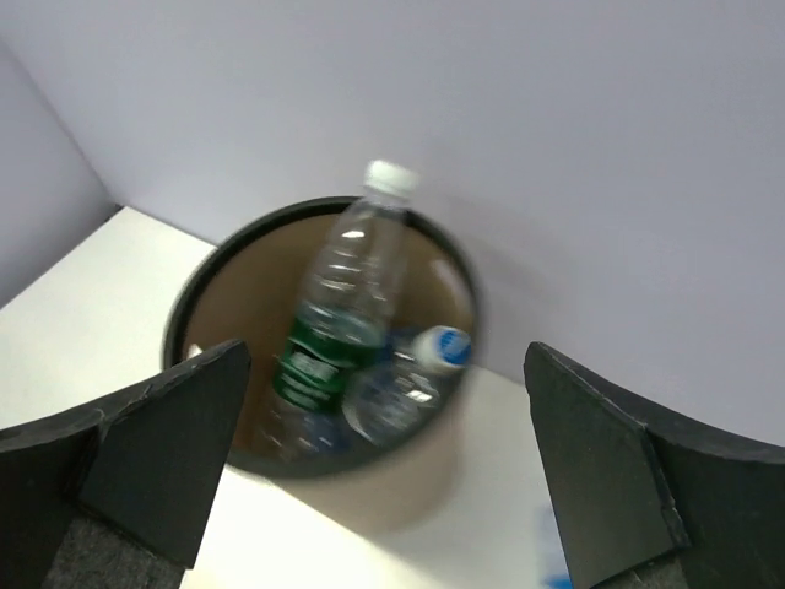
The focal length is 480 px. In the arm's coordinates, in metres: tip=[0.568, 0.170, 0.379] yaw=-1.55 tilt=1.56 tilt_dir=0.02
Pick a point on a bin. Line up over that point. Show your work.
Bin: pixel (241, 293)
Spot straight below the gripper: (438, 568)
Gap right in the picture ≈ -0.124 m
Gap up in the picture ≈ 0.134 m
Picture right, in the arm's axes = (cos(yaw), sin(yaw)) = (cos(-1.55), sin(-1.55)) = (0.021, -1.000)
Picture up, in the arm's axes = (-sin(yaw), cos(yaw)) = (1.000, 0.021)
Move = gap right × picture right + gap up × picture up = -0.124 × (0.021, -1.000) + 0.134 × (1.000, 0.021) = (0.131, 0.127) m
New position = tip + move = (0.568, 0.170) + (0.131, 0.127) = (0.699, 0.297) m
Distance to move = √(0.131² + 0.127²) = 0.182 m
Lined up before the move (within 0.02 m)? 0.182 ≥ 0.02, so no
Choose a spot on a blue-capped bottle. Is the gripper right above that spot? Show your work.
Blue-capped bottle: pixel (390, 398)
Spot straight below the gripper: (438, 568)
Gap right in the picture ≈ -0.020 m
Gap up in the picture ≈ 0.064 m
Picture right, in the arm's axes = (cos(yaw), sin(yaw)) = (cos(-1.55), sin(-1.55)) = (0.021, -1.000)
Picture up, in the arm's axes = (-sin(yaw), cos(yaw)) = (1.000, 0.021)
Move = gap right × picture right + gap up × picture up = -0.020 × (0.021, -1.000) + 0.064 × (1.000, 0.021) = (0.064, 0.021) m
New position = tip + move = (0.568, 0.170) + (0.064, 0.021) = (0.632, 0.191) m
Distance to move = √(0.064² + 0.021²) = 0.067 m
Lined up (within 0.02 m)? 0.067 ≥ 0.02, so no
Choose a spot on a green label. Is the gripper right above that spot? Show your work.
Green label: pixel (317, 367)
Spot straight below the gripper: (438, 568)
Gap right in the picture ≈ -0.066 m
Gap up in the picture ≈ 0.080 m
Picture right, in the arm's axes = (cos(yaw), sin(yaw)) = (cos(-1.55), sin(-1.55)) = (0.021, -1.000)
Picture up, in the arm's axes = (-sin(yaw), cos(yaw)) = (1.000, 0.021)
Move = gap right × picture right + gap up × picture up = -0.066 × (0.021, -1.000) + 0.080 × (1.000, 0.021) = (0.079, 0.068) m
New position = tip + move = (0.568, 0.170) + (0.079, 0.068) = (0.647, 0.238) m
Distance to move = √(0.079² + 0.068²) = 0.104 m
Lined up (within 0.02 m)? 0.104 ≥ 0.02, so no
